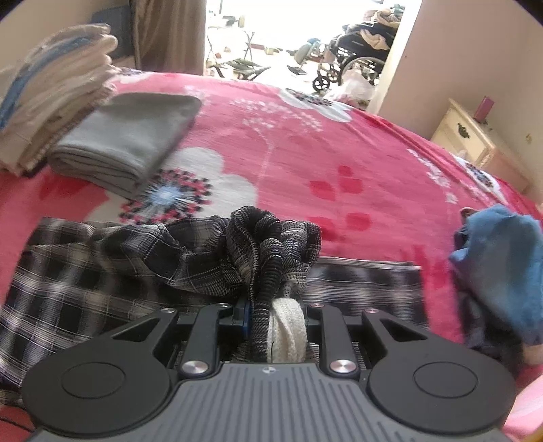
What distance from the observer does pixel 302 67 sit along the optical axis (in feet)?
6.274

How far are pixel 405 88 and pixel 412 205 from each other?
1.238 metres

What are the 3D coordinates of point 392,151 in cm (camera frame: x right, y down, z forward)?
(29.0, -19.8, 53.5)

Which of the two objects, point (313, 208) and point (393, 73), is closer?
point (313, 208)

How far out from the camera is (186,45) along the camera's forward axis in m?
1.177

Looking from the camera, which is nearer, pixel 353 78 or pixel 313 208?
pixel 313 208

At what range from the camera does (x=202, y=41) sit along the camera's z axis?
1.181m

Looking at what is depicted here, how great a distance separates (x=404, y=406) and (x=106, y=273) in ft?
0.825

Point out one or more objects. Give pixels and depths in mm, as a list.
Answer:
- bed (305, 153): 457 mm

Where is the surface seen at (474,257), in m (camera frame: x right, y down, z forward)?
(0.316, 0.037, 0.301)

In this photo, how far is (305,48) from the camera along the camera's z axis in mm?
1757

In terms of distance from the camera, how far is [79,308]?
16.9cm

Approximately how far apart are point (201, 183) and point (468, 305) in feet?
1.493

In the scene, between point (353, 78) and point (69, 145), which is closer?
point (69, 145)

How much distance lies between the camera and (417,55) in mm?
1013

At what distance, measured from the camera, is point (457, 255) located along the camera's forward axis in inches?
13.32

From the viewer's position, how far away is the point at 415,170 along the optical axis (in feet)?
1.669

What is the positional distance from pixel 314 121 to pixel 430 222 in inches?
13.11
